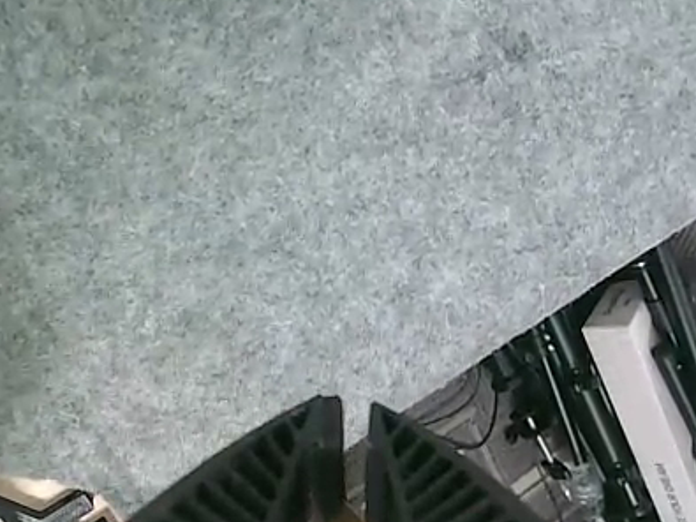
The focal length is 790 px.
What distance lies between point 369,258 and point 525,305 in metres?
0.073

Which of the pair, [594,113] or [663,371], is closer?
[594,113]

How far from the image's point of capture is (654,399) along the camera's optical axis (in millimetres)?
1047

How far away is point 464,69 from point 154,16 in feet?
0.369

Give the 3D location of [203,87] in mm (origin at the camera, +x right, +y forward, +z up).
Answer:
(-47, 267, 57)

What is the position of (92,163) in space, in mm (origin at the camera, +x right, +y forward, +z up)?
(-80, 257, 31)

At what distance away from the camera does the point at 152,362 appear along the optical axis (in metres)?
0.270

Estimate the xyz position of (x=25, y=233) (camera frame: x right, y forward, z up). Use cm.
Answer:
(-9.9, 25.2, 0.8)

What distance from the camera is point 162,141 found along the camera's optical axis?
0.264 metres

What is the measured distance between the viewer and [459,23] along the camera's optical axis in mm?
297

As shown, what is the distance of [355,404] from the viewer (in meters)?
0.298

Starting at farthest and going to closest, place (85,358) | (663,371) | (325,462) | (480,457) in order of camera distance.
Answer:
(480,457), (663,371), (85,358), (325,462)

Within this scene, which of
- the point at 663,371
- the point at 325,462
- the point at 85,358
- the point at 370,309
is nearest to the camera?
the point at 325,462

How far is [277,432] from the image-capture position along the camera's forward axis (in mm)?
121

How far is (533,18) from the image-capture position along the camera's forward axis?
12.12 inches

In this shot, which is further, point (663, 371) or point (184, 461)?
point (663, 371)

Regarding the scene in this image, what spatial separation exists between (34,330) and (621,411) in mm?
1001

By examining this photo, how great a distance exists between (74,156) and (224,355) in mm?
81

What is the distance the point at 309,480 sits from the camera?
117mm

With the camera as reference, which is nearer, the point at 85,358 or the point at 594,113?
the point at 85,358

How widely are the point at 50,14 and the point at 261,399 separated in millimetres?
141

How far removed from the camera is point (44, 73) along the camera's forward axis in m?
0.250

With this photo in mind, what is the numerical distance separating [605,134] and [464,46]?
0.074 metres
